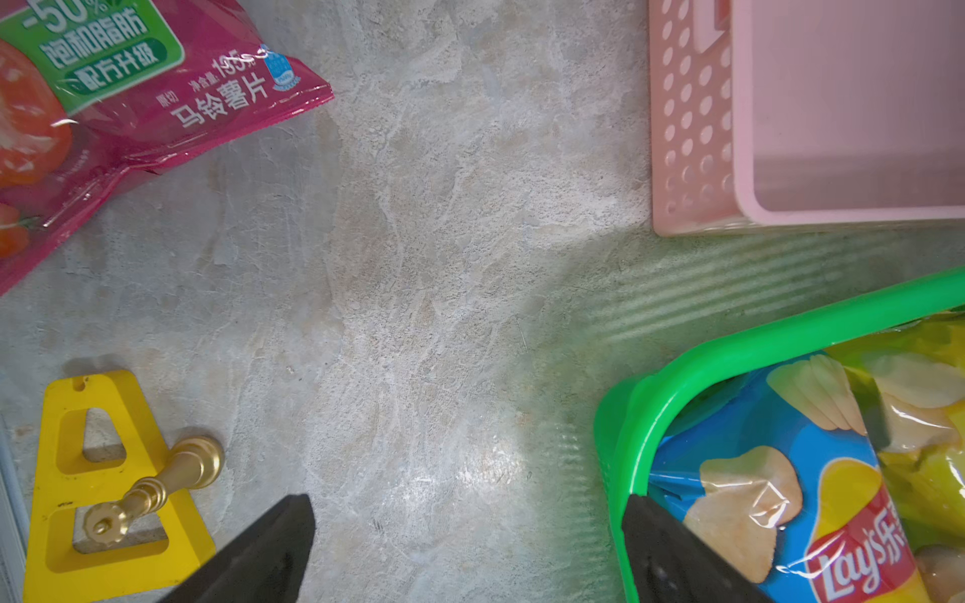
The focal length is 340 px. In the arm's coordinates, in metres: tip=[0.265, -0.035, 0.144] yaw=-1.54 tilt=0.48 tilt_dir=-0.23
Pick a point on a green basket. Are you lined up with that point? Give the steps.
Green basket: pixel (641, 405)
Going straight down, the gripper lands at: (444, 390)
Error right in the picture: about 0.080 m
Error up in the picture: about 0.012 m (as if seen from straight overhead; perspective puts the point's pixel below the landing spot)
Picture right, in the arm's axes = (cos(yaw), sin(yaw)) = (cos(-1.54), sin(-1.54)) = (0.031, -1.000)
Picture up, in the arm's axes = (-sin(yaw), cos(yaw)) = (1.000, 0.031)
Move = error right * picture right + error up * picture up = 0.080 * (0.031, -1.000) + 0.012 * (1.000, 0.031) = (0.014, -0.080) m
New position = tip + move = (0.265, -0.035) + (0.014, -0.080) = (0.279, -0.115) m
Distance to move = sqrt(0.014^2 + (-0.080)^2) = 0.081 m
Lined up (within 0.02 m)? 0.081 >= 0.02, so no
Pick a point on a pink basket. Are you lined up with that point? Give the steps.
Pink basket: pixel (809, 116)
Going straight down, the gripper lands at: (444, 390)
Error right in the picture: about 0.266 m
Error up in the picture: about 0.181 m
Picture right, in the arm's axes = (cos(yaw), sin(yaw)) = (cos(-1.54), sin(-1.54)) = (0.031, -1.000)
Picture up, in the arm's axes = (-sin(yaw), cos(yaw)) = (1.000, 0.031)
Move = error right * picture right + error up * picture up = 0.266 * (0.031, -1.000) + 0.181 * (1.000, 0.031) = (0.189, -0.260) m
New position = tip + move = (0.265, -0.035) + (0.189, -0.260) = (0.454, -0.295) m
Distance to move = sqrt(0.189^2 + (-0.260)^2) = 0.321 m
Lined up (within 0.02 m)? 0.321 >= 0.02, so no
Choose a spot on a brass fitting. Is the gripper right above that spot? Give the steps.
Brass fitting: pixel (196, 461)
Going straight down, the gripper lands at: (444, 390)
Error right in the picture: about -0.147 m
Error up in the picture: about -0.031 m
Picture right, in the arm's axes = (cos(yaw), sin(yaw)) = (cos(-1.54), sin(-1.54)) = (0.031, -1.000)
Picture up, in the arm's axes = (-sin(yaw), cos(yaw)) = (1.000, 0.031)
Move = error right * picture right + error up * picture up = -0.147 * (0.031, -1.000) + (-0.031) * (1.000, 0.031) = (-0.036, 0.146) m
New position = tip + move = (0.265, -0.035) + (-0.036, 0.146) = (0.229, 0.111) m
Distance to move = sqrt((-0.036)^2 + 0.146^2) = 0.150 m
Lined up (within 0.02 m)? 0.150 >= 0.02, so no
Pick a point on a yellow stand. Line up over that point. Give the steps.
Yellow stand: pixel (132, 568)
Going straight down, the gripper lands at: (444, 390)
Error right in the picture: about -0.185 m
Error up in the picture: about -0.090 m
Picture right, in the arm's axes = (cos(yaw), sin(yaw)) = (cos(-1.54), sin(-1.54)) = (0.031, -1.000)
Picture up, in the arm's axes = (-sin(yaw), cos(yaw)) = (1.000, 0.031)
Move = error right * picture right + error up * picture up = -0.185 * (0.031, -1.000) + (-0.090) * (1.000, 0.031) = (-0.096, 0.182) m
New position = tip + move = (0.265, -0.035) + (-0.096, 0.182) = (0.169, 0.147) m
Distance to move = sqrt((-0.096)^2 + 0.182^2) = 0.206 m
Already lined up (within 0.02 m)? 0.206 >= 0.02, so no
